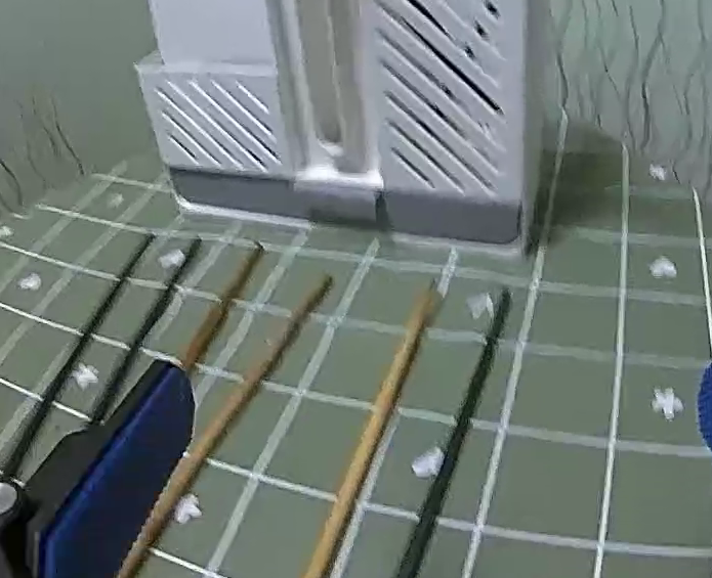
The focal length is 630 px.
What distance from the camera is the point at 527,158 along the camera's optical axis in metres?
0.310

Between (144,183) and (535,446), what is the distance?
14.01 inches

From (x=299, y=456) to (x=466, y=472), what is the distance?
0.239 feet

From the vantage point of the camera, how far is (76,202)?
18.31 inches

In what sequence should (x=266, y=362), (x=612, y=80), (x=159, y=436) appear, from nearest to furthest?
(x=159, y=436)
(x=266, y=362)
(x=612, y=80)

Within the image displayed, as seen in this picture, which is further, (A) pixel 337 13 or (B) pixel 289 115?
(B) pixel 289 115

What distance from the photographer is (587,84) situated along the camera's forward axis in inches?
23.89

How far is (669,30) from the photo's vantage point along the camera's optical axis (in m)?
0.516

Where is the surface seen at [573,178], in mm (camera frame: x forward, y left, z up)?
(403, -146, 73)

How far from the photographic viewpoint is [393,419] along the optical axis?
28.1cm

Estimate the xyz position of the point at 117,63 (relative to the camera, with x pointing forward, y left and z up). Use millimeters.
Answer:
(890, 382, 335)

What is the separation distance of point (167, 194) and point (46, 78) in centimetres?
50.7

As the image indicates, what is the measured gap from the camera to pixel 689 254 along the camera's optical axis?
330 millimetres

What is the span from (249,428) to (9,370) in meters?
0.164

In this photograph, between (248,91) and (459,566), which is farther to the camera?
(248,91)

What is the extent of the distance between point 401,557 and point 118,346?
0.198 m

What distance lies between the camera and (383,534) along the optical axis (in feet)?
0.788

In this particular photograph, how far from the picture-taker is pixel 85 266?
40.0 cm

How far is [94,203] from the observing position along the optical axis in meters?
0.459

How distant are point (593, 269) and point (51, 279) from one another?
34.5 centimetres

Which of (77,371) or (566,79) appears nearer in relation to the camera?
(77,371)

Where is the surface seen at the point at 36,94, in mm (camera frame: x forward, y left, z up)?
(791, 468, 257)

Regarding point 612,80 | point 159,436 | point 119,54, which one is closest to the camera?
point 159,436
